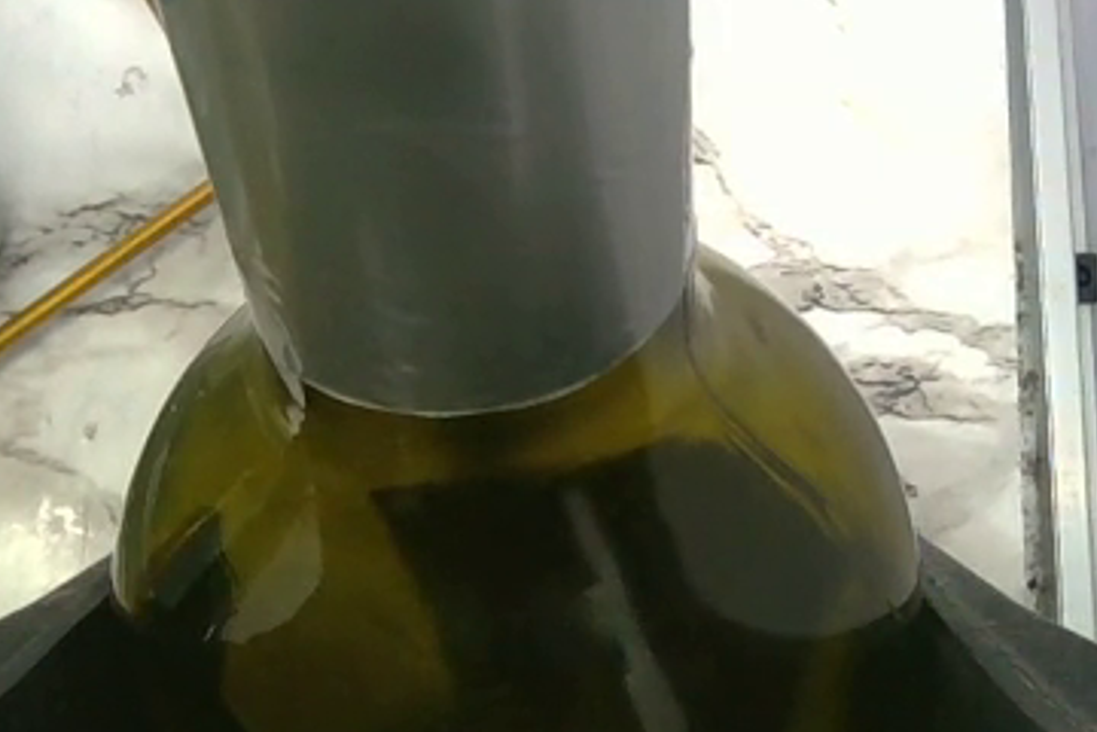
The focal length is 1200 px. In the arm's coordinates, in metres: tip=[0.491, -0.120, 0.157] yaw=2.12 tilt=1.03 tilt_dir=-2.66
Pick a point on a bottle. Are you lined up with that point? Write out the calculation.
Bottle: pixel (513, 574)
Spot straight below the gripper: (547, 540)
Offset right in the image ~ -0.006 m
Offset up in the image ~ -0.004 m
Image right, in the arm's axes = (cos(yaw), sin(yaw)) = (cos(2.12), sin(2.12)) = (-0.522, 0.853)
Image up, in the arm's axes = (-sin(yaw), cos(yaw)) = (-0.853, -0.522)
Move = offset right * image right + offset up * image up = -0.006 * (-0.522, 0.853) + (-0.004) * (-0.853, -0.522) = (0.007, -0.003) m
New position = tip + move = (0.491, -0.120) + (0.007, -0.003) = (0.498, -0.123) m
Length of the move = sqrt(0.007**2 + (-0.003)**2) = 0.008 m
Lined up (within 0.02 m)? 0.008 < 0.02, so yes
